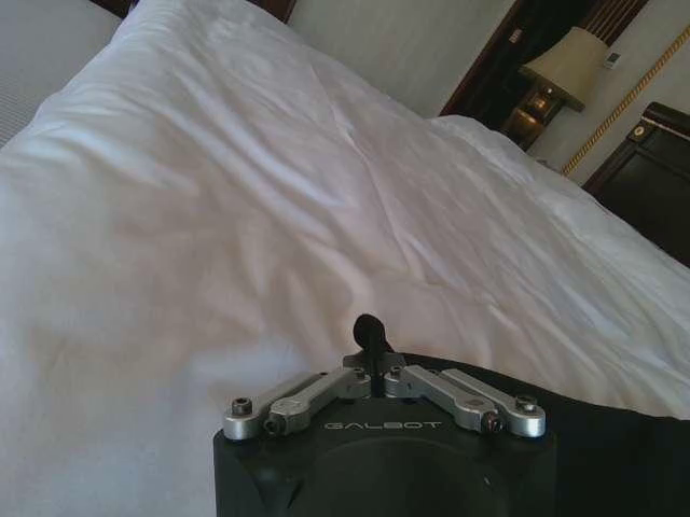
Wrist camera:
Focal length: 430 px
Operator: What's the depth to the point at (x=472, y=36)?
(A) 340.1 cm
(B) 215.5 cm
Robot: A
Operator: Find the distance between the point at (x=433, y=168) and the camera.
(A) 19.6 cm
(B) 9.5 cm
(C) 40.2 cm
(D) 82.6 cm
Robot: D
Operator: depth from camera for the point at (x=429, y=87)
(A) 572.3 cm
(B) 223.9 cm
(C) 358.0 cm
Robot: C
Operator: Is the point at (x=624, y=257) at a shallower depth than the point at (x=414, y=275)?
(A) No
(B) Yes
Robot: A
Operator: Ranking the point at (x=602, y=187) and the point at (x=161, y=291) by distance from the camera, which comes out farther?
(A) the point at (x=161, y=291)
(B) the point at (x=602, y=187)
Robot: B
Operator: how far is it the point at (x=414, y=275) to the point at (x=472, y=36)
(A) 616.4 cm
(B) 366.5 cm
(C) 1743.6 cm
(D) 1036.7 cm
Robot: B
